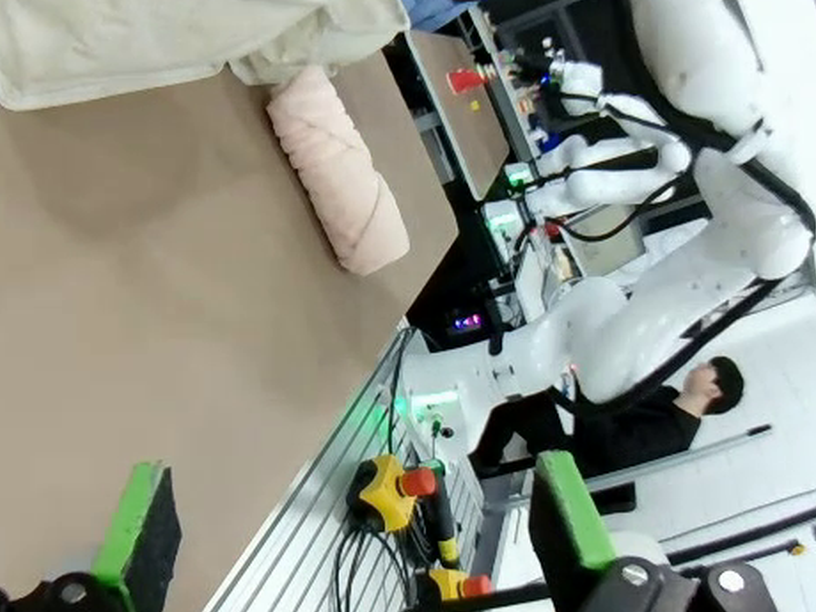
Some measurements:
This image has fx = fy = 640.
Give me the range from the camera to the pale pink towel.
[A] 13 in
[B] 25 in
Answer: [B]
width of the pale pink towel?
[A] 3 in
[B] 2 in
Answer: [A]
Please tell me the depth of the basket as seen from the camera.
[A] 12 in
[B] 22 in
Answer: [A]
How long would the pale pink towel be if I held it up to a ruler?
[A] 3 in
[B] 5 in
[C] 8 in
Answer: [C]
